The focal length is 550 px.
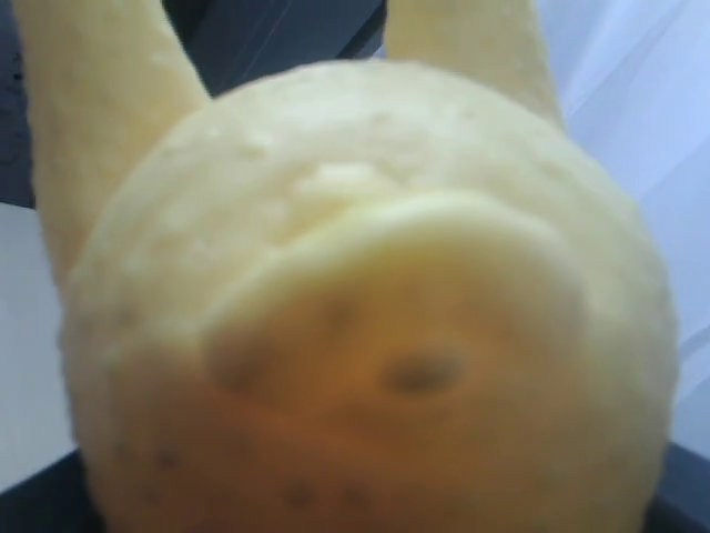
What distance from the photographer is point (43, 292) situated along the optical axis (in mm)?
574

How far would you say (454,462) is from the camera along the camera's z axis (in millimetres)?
61

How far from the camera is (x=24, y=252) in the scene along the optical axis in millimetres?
600
